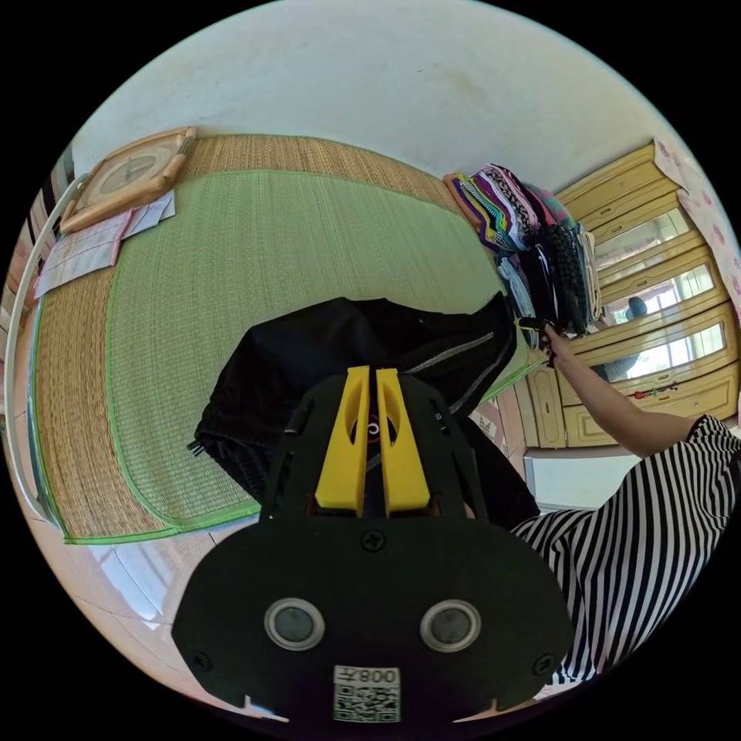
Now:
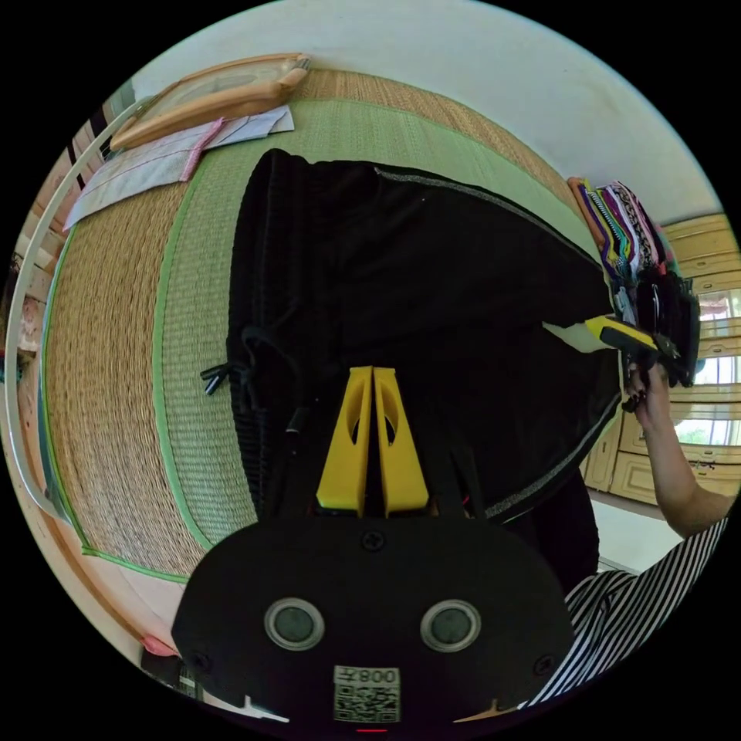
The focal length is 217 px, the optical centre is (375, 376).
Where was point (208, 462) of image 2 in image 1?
[136, 431]
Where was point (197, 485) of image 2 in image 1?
[131, 448]
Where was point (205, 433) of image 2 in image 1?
[134, 413]
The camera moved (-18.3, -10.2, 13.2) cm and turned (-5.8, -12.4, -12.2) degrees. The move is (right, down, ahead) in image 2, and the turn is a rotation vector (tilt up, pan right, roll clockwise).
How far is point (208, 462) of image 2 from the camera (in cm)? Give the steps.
In image 1: (136, 431)
Lens distortion: too large to triangulate
Estimated depth ≈ 17.0 cm
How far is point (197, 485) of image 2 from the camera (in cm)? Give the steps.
In image 1: (131, 448)
Lens distortion: too large to triangulate
Estimated depth ≈ 16.5 cm
